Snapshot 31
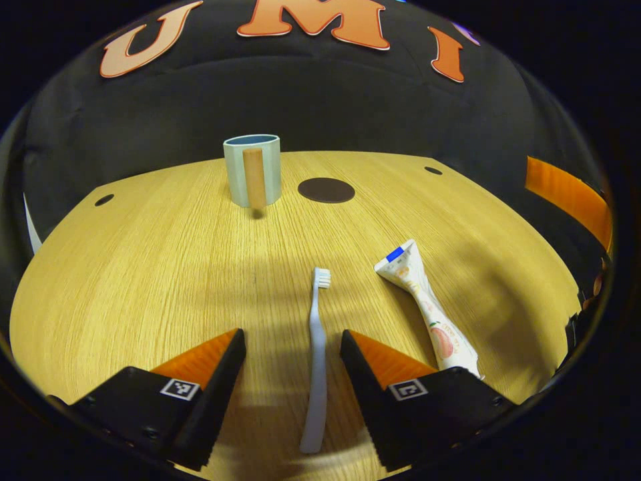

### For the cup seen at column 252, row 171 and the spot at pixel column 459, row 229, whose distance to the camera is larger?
The spot at pixel column 459, row 229.

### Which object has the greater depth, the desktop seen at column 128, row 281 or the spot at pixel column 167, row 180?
The spot at pixel column 167, row 180.

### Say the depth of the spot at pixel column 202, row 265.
178 millimeters.

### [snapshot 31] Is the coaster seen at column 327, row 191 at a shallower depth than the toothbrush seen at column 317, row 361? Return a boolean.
False

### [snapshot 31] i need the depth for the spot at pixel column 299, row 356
126 millimeters.

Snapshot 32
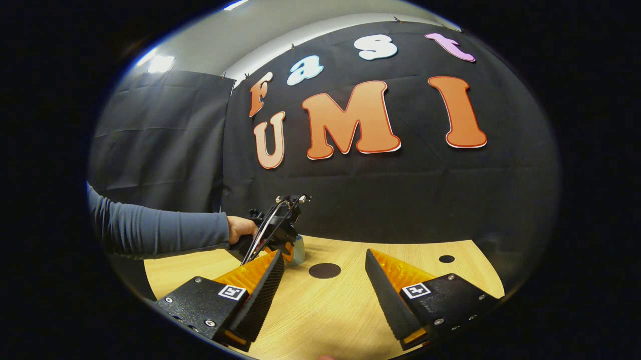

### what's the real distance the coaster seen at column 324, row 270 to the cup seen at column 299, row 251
103 millimeters.

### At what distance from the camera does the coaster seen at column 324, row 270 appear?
404 millimeters.

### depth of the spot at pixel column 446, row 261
312 millimeters.

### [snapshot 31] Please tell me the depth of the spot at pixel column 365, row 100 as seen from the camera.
402 millimeters.

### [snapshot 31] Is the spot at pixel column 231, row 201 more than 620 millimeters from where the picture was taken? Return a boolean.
False

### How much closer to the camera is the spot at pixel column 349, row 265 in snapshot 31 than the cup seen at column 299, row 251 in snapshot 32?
255 millimeters.

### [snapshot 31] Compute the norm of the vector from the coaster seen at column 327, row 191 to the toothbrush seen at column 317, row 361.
252 millimeters.

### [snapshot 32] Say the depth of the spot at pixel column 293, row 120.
644 millimeters.

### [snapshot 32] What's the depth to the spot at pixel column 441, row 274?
263 millimeters.

